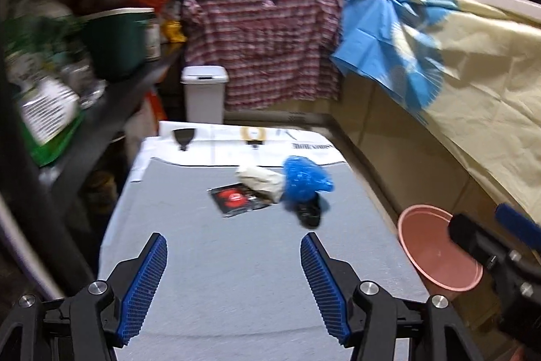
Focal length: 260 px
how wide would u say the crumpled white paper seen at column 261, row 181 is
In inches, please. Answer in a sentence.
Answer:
The width across the crumpled white paper seen at column 261, row 181 works out to 1.8 inches.
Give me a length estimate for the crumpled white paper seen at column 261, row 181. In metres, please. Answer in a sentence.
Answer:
Lengthwise, the crumpled white paper seen at column 261, row 181 comes in at around 0.088 metres.
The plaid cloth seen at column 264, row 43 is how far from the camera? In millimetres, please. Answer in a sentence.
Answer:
From the viewpoint of this photo, the plaid cloth seen at column 264, row 43 is 1163 millimetres away.
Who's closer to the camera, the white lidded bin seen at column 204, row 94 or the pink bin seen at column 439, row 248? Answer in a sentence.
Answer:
Out of the white lidded bin seen at column 204, row 94 and the pink bin seen at column 439, row 248, closest to the camera is the pink bin.
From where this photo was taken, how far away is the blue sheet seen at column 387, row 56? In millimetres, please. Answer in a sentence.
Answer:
The camera sees the blue sheet seen at column 387, row 56 at a depth of 746 millimetres.
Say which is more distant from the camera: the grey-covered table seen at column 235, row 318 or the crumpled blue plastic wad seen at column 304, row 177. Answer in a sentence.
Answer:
Between the grey-covered table seen at column 235, row 318 and the crumpled blue plastic wad seen at column 304, row 177, the greater distance from the camera belongs to the crumpled blue plastic wad.
